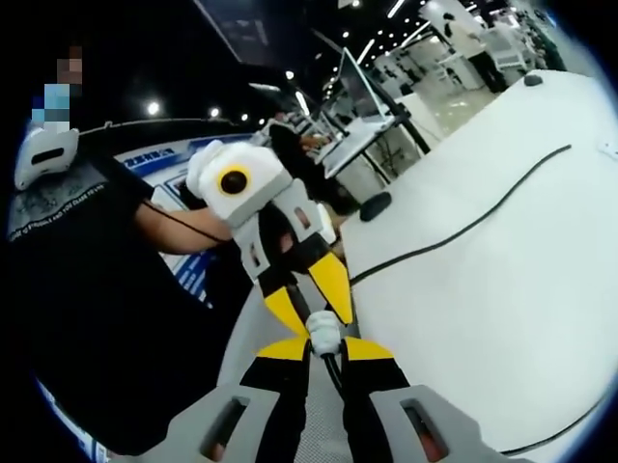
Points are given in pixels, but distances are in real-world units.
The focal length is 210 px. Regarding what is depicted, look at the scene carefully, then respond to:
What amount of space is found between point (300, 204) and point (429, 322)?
0.21 metres

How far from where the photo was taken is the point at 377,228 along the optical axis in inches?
18.09

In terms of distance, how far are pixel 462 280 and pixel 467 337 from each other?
0.08 meters

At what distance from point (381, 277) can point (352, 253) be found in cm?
13.2

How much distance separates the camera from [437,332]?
19.6 cm

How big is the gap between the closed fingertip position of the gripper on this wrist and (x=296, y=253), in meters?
0.07

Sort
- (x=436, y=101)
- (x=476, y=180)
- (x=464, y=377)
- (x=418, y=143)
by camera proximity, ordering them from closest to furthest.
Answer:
(x=464, y=377) < (x=476, y=180) < (x=418, y=143) < (x=436, y=101)

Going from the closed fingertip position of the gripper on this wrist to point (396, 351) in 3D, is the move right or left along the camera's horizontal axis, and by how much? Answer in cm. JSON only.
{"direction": "right", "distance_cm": 9.6}

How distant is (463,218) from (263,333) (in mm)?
363

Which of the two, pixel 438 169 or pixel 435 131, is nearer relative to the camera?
pixel 438 169

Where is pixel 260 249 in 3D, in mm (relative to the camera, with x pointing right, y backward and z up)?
(-49, -167, -8)

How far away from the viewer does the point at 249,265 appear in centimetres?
16.8

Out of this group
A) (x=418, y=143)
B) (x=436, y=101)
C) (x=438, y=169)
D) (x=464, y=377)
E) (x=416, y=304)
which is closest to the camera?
(x=464, y=377)

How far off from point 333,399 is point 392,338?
4.60 inches

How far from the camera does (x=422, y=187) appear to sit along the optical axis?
0.42 meters

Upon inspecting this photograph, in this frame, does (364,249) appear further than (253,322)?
Yes

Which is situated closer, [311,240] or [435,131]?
[311,240]

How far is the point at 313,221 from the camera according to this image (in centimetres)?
16.5

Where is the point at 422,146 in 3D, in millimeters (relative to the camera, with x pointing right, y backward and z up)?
(371, -605, 333)

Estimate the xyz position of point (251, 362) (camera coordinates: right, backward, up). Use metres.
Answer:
(-0.089, -0.227, -0.164)

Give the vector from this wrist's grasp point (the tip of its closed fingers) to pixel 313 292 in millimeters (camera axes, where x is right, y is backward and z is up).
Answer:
(-13, -225, -32)

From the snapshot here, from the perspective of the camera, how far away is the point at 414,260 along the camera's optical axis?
30.7cm

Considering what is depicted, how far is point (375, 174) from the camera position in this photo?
1.74m

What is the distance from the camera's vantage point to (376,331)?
0.27m

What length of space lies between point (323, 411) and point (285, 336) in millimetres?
126

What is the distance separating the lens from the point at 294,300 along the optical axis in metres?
0.15

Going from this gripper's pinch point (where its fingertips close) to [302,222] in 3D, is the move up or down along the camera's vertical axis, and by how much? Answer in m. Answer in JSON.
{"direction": "up", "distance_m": 0.076}
